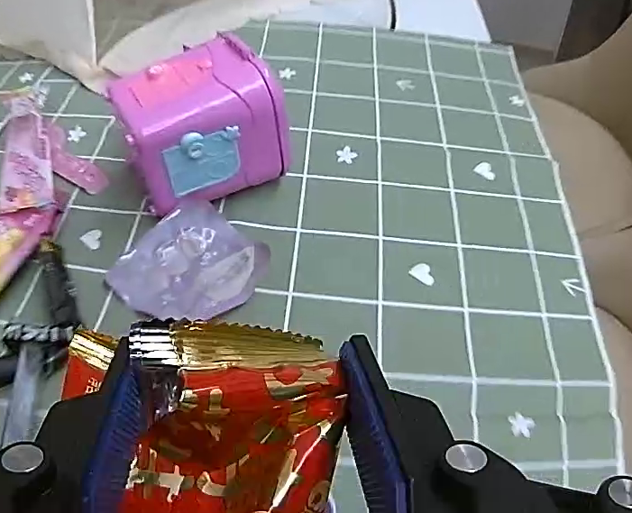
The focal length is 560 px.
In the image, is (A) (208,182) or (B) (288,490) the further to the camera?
(A) (208,182)

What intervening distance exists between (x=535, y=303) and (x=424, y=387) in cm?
9.1

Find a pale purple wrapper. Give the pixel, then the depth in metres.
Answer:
(192, 270), 0.304 metres

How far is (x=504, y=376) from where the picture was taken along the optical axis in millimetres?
278

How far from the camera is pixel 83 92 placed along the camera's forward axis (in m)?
0.41

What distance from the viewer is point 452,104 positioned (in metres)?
0.43

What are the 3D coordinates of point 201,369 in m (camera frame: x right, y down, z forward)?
(-0.023, 0.023, 0.111)

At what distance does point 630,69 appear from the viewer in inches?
34.44

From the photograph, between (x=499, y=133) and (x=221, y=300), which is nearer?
(x=221, y=300)

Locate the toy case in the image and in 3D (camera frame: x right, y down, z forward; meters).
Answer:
[206, 139], at (-0.059, -0.063, 0.293)

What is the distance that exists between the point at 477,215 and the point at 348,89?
0.15 metres

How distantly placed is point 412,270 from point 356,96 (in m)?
0.17

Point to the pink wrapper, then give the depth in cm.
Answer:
[28, 171], 31.6 cm

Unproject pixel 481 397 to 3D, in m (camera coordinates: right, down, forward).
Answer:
(0.086, 0.072, 0.271)

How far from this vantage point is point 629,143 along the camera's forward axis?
912mm

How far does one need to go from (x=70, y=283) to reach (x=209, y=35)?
278 millimetres

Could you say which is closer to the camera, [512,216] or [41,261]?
[41,261]

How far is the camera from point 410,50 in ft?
1.55

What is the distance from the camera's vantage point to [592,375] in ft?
0.92

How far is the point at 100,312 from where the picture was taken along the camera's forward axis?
0.936 ft
